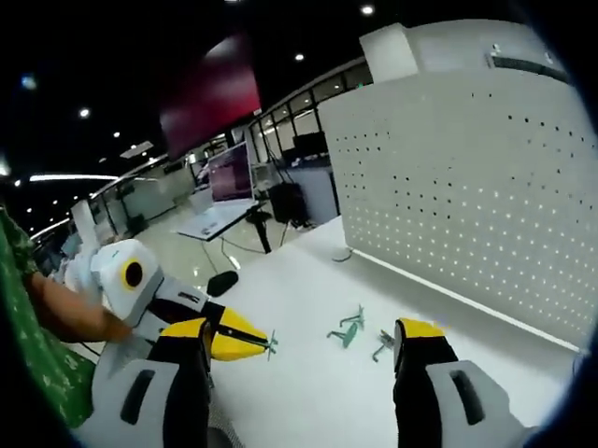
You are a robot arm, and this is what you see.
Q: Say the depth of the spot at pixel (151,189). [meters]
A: 4.699 m
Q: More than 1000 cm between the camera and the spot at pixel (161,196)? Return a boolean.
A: false
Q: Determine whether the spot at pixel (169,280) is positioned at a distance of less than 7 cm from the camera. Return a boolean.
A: false
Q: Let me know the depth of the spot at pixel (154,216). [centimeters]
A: 480.7 cm
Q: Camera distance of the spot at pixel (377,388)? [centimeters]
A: 18.7 cm
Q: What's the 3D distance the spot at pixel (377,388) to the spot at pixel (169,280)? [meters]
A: 0.293 m
